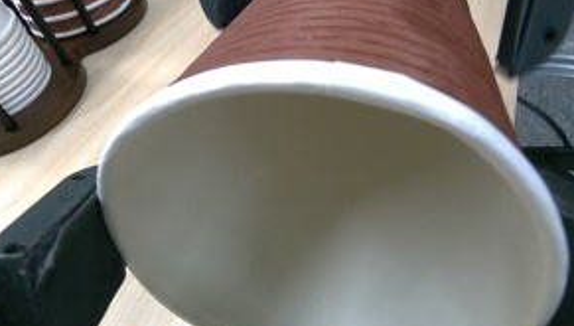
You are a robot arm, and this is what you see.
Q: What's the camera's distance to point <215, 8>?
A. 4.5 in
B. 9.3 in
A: A.
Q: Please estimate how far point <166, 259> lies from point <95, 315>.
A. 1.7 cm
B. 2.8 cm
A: A.
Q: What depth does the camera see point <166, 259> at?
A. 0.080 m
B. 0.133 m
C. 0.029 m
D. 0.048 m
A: A.
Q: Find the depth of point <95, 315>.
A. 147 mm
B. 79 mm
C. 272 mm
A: B.
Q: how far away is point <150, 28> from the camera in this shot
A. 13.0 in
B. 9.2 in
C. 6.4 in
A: A.
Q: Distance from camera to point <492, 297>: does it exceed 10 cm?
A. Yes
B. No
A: B.
